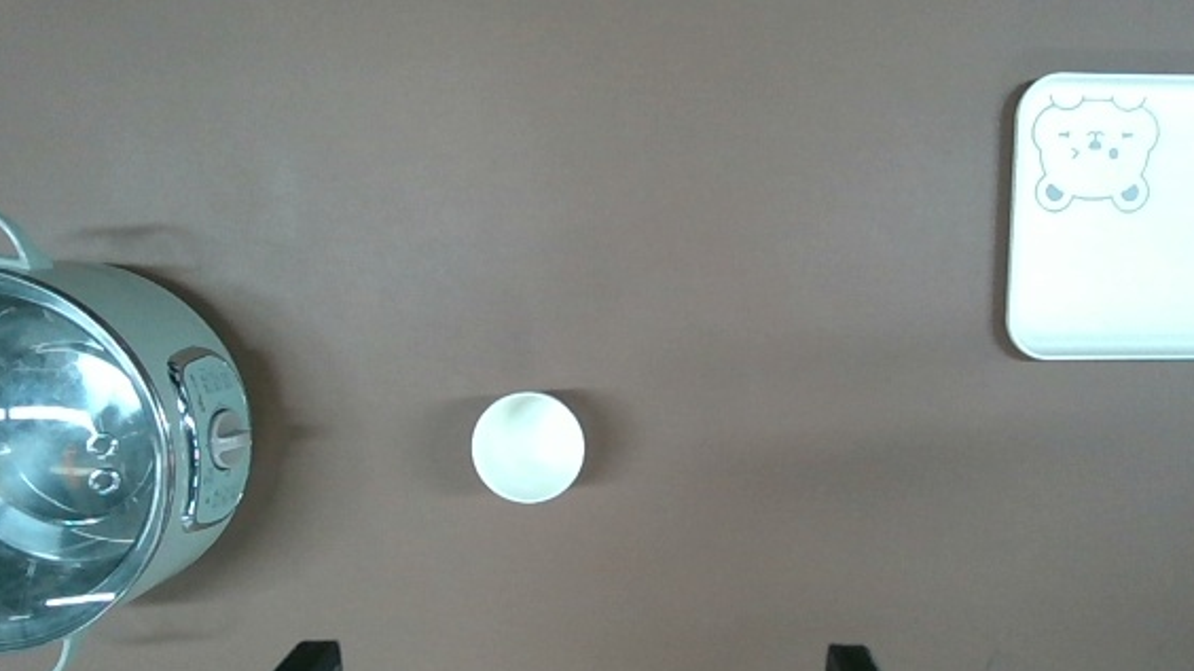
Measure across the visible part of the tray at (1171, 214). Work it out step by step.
True span ≈ 22.3 cm
Edges: (1154, 75), (1154, 358)
Apparent span = 358 - 75 = 283 px
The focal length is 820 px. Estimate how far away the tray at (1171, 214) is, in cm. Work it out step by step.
Distance from the camera = focal length * true span / apparent span = 820 * 22.3 / 283 = 64.6 cm
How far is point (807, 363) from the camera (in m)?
0.652
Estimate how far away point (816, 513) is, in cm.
66.5
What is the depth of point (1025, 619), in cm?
68.4
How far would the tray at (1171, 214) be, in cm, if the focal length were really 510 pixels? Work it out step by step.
Distance from the camera = focal length * true span / apparent span = 510 * 22.3 / 283 = 40.2 cm
